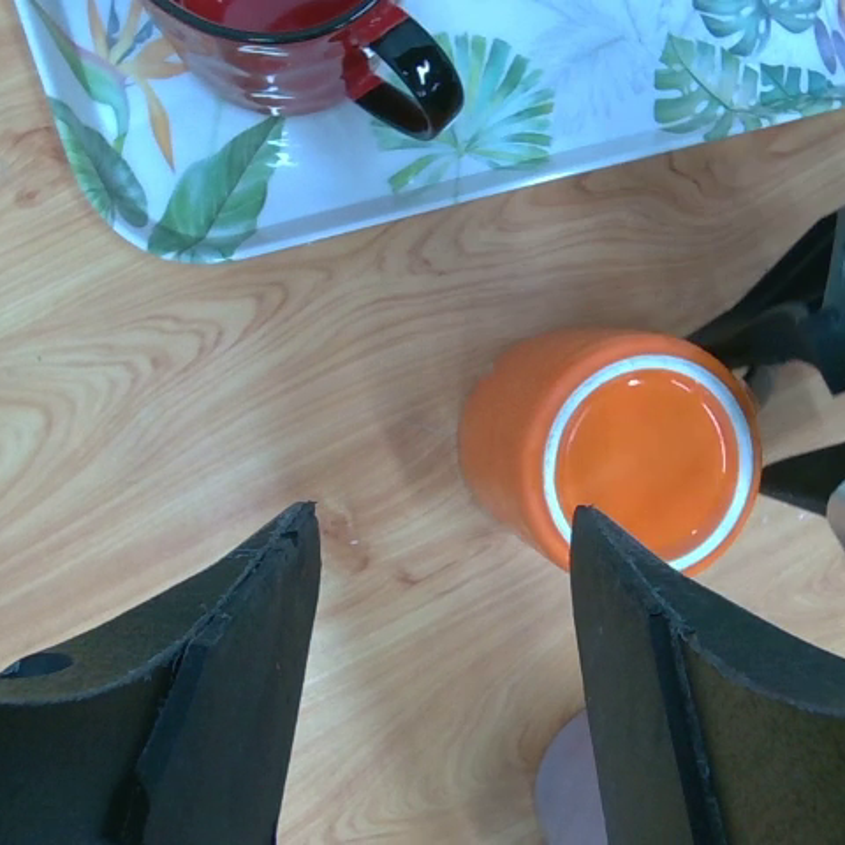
If the picture were reflected across its vertical centre line, is the orange mug @ (609, 418) then to the left or right of the red mug @ (273, 51)? -> left
To stop the orange mug @ (609, 418) from being pushed sideways into the handle @ (423, 110), which side of the orange mug @ (609, 418) should a stopper go on, right or left, as the camera sees it? -> left
Tracing a straight line with your finger from the handle @ (423, 110) toward the red mug @ (273, 51), do you move right or left? -> left
